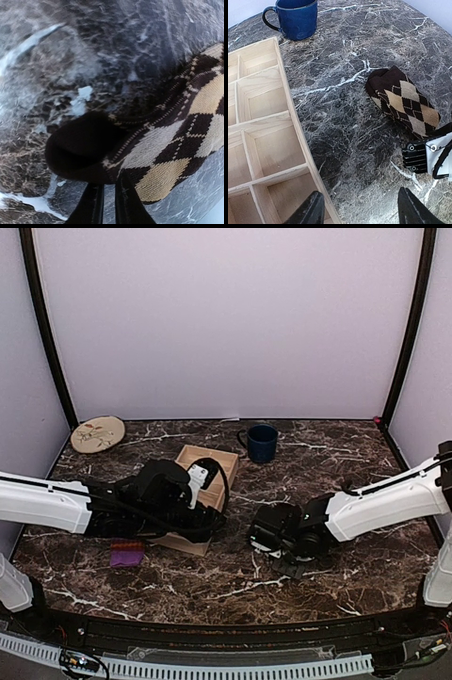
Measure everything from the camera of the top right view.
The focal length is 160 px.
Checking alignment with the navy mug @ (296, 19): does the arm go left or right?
Left
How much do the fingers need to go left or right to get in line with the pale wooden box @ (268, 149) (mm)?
134 millimetres to the left
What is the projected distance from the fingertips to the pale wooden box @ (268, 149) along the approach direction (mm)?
106 millimetres
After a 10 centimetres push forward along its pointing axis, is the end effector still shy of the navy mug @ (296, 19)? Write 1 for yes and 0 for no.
1
